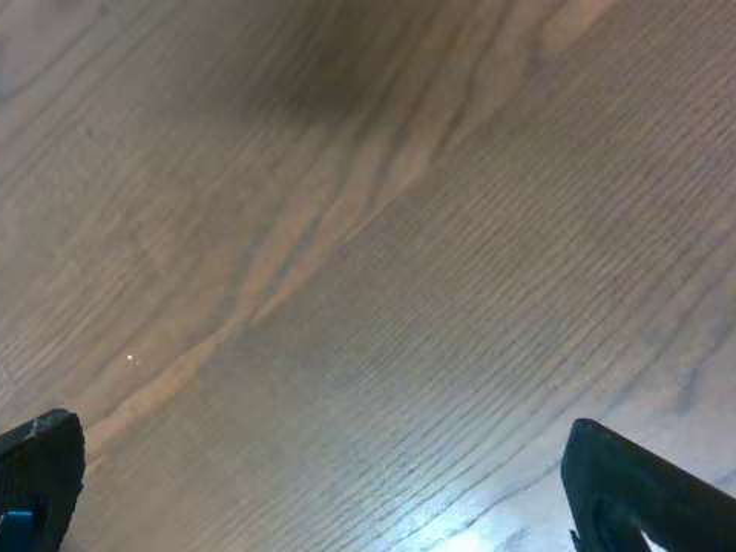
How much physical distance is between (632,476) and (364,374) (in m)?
0.22

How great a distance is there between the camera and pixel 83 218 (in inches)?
12.70

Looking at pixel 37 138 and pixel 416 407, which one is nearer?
pixel 416 407

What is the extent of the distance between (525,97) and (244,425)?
250 millimetres

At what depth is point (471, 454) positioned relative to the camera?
0.28 m

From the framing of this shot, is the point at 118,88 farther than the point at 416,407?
Yes

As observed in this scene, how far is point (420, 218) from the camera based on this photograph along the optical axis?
28.7 cm

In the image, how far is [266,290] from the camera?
0.30 metres

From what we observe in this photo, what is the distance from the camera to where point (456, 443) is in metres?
0.28

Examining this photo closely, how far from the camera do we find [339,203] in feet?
0.96

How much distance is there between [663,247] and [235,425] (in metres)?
0.26

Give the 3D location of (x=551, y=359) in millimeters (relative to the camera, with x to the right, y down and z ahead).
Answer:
(97, 44, 275)

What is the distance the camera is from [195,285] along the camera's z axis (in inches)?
12.15

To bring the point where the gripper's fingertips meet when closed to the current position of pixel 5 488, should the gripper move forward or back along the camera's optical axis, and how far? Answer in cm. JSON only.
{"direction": "back", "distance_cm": 2.4}

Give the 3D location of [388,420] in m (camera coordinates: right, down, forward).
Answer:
(0.011, 0.083, 0.288)

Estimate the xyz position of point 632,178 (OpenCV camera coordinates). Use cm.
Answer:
(13.6, -5.0, 27.0)

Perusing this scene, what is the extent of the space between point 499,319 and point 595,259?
0.06 meters

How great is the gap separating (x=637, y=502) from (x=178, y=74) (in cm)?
33.1

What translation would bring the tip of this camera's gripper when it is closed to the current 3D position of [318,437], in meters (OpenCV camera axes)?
(-0.020, 0.062, 0.200)

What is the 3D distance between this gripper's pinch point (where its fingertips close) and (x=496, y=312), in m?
0.20

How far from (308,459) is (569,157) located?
22.4 cm

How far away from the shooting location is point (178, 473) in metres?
0.31

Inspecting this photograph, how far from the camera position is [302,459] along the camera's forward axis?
0.972 ft

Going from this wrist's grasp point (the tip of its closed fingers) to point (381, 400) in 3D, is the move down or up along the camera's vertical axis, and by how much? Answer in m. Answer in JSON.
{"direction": "down", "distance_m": 0.038}
